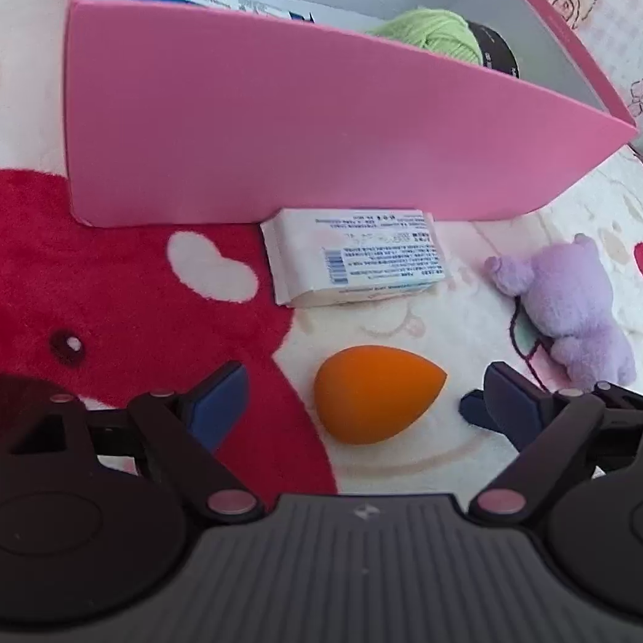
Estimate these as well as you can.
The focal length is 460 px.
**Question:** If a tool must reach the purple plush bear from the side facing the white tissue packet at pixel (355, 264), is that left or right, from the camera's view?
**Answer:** left

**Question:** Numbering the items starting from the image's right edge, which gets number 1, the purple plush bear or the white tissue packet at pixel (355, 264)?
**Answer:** the purple plush bear

